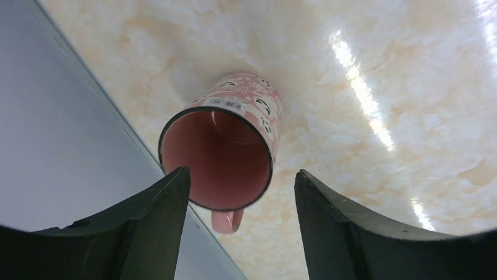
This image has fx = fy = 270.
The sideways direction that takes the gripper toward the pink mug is left.
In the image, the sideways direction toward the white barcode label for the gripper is left.
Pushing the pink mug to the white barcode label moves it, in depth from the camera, closer
